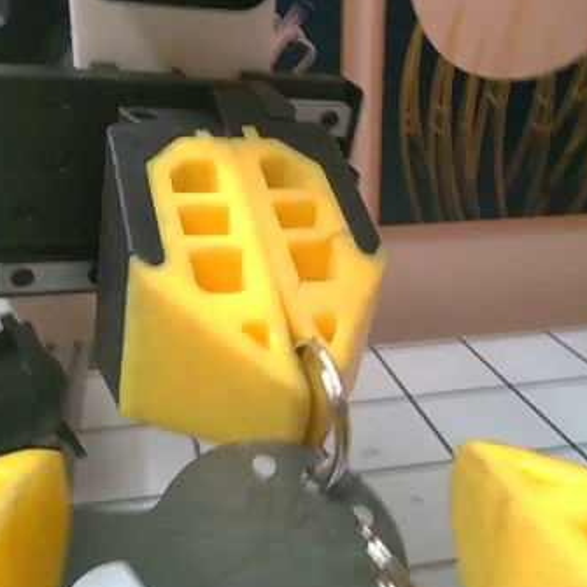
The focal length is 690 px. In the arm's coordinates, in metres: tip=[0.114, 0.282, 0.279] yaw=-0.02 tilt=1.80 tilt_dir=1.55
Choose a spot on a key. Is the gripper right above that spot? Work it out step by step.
Key: pixel (247, 552)
Spot straight below the gripper: (256, 571)
Error right in the image ≈ -0.001 m
Error up in the image ≈ 0.003 m
Image right, in the arm's axes = (cos(yaw), sin(yaw)) = (cos(-0.02), sin(-0.02)) = (1.000, -0.020)
Image up, in the arm's axes = (-sin(yaw), cos(yaw)) = (0.020, 1.000)
Move = error right * image right + error up * image up = -0.001 * (1.000, -0.020) + 0.003 * (0.020, 1.000) = (-0.001, 0.003) m
New position = tip + move = (0.114, 0.282) + (-0.001, 0.003) = (0.113, 0.285) m
Length of the move = sqrt((-0.001)^2 + 0.003^2) = 0.003 m
Lined up (within 0.02 m)? 0.003 < 0.02, so yes
